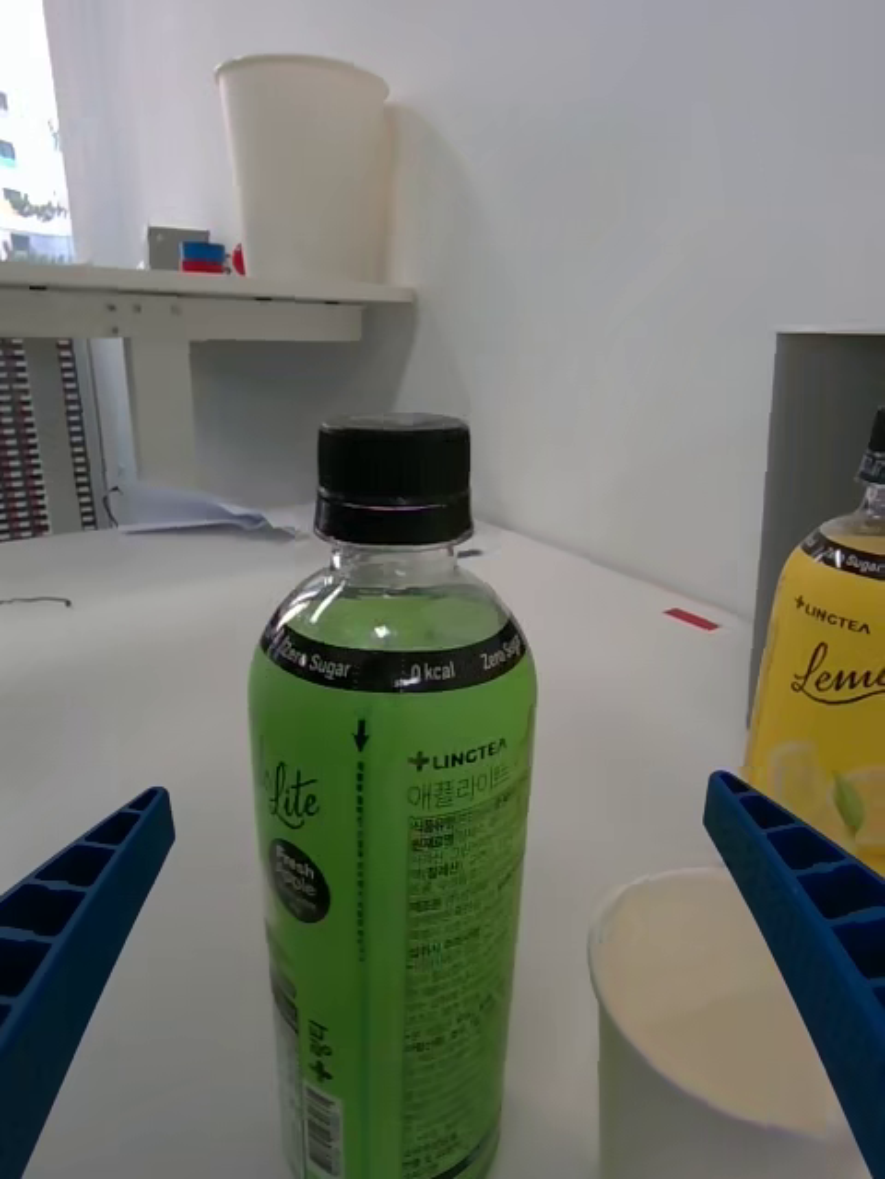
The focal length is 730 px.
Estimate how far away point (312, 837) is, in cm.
14.2
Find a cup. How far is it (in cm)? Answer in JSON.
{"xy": [710, 1032], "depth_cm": 16.6}
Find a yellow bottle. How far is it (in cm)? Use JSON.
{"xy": [825, 700], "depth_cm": 20.9}
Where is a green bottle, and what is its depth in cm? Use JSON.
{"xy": [393, 811], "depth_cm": 13.5}
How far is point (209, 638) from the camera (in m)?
0.538
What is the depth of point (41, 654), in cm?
50.6
